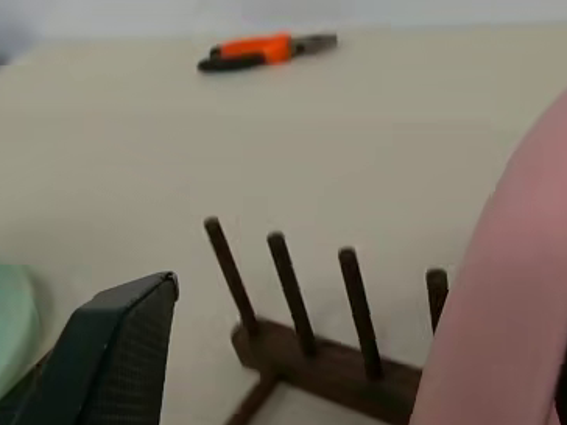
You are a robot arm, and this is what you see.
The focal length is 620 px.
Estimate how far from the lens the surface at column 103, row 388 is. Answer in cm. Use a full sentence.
The camera's distance to the surface at column 103, row 388 comes out to 6.9 cm.
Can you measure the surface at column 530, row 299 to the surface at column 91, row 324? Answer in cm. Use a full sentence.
The real-world distance between the surface at column 530, row 299 and the surface at column 91, row 324 is approximately 5.6 cm.
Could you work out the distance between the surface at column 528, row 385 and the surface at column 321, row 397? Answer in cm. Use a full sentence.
Taking depth into account, the surface at column 528, row 385 and the surface at column 321, row 397 are 24.2 cm apart.
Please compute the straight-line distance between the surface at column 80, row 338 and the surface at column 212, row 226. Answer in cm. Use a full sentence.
Between the surface at column 80, row 338 and the surface at column 212, row 226, the distance is 23.9 cm.
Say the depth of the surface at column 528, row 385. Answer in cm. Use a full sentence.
The estimated depth of the surface at column 528, row 385 from the camera is 7.3 cm.
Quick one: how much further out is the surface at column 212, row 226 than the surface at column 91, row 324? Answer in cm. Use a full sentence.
The surface at column 212, row 226 sits deeper in the scene than the surface at column 91, row 324, by 23.6 cm.
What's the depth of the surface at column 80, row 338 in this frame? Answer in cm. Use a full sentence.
Looking through the camera, the surface at column 80, row 338 is about 7.4 cm away.
